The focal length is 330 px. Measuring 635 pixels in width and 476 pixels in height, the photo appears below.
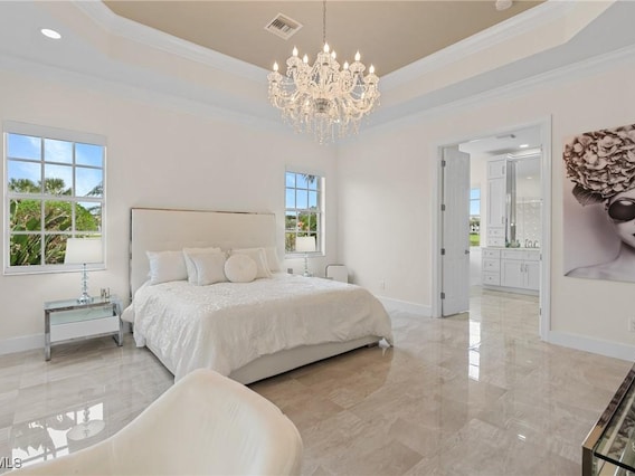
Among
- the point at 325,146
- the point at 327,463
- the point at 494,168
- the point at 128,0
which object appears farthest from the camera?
the point at 494,168

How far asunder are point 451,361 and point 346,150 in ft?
12.9

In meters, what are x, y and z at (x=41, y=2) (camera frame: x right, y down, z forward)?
(-2.06, -1.75, 2.36)

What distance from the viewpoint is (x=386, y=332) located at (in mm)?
3443

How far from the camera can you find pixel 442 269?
4.72 metres

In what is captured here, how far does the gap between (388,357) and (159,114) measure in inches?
152

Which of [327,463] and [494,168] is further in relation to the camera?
[494,168]

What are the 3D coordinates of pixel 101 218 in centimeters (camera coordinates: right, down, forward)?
(-249, -22, 367)

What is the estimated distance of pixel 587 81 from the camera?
345 cm

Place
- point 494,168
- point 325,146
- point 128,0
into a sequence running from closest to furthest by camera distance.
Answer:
point 128,0 → point 325,146 → point 494,168

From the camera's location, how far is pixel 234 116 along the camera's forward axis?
4.62 metres

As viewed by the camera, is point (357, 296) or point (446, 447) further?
point (357, 296)

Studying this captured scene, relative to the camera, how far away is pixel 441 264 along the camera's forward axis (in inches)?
185

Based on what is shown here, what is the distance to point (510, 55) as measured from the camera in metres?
3.38

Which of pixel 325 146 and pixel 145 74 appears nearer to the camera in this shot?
pixel 145 74

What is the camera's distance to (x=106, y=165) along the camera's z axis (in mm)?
3637

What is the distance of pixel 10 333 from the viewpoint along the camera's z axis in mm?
3114

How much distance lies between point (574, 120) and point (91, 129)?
203 inches

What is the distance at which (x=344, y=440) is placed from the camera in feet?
6.41

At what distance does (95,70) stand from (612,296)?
5.68 metres

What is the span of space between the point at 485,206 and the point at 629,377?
6.68m

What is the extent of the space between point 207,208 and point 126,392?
2552 millimetres

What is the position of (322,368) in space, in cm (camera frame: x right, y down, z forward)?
(4, 118, 299)
